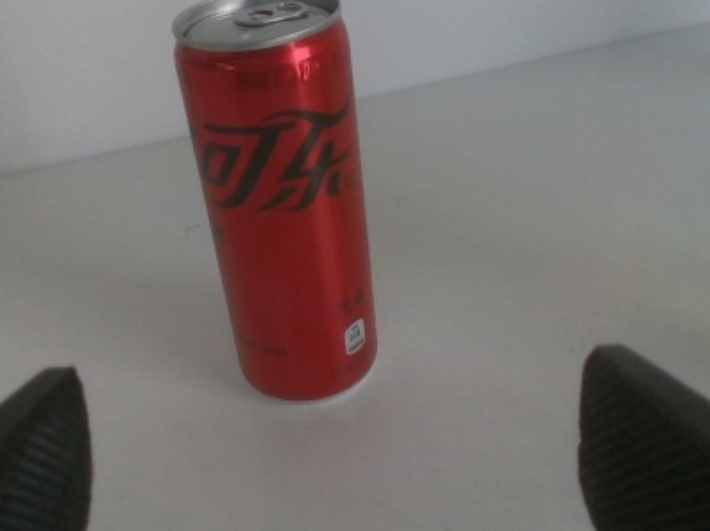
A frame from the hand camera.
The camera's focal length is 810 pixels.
1. How far must the arm move sideways so the gripper is aligned with the can? Reply in plain English.
Approximately 0.013 m left.
2. tcp to the can along the approach axis, how far
Reply in plain English.
0.141 m along the approach axis.
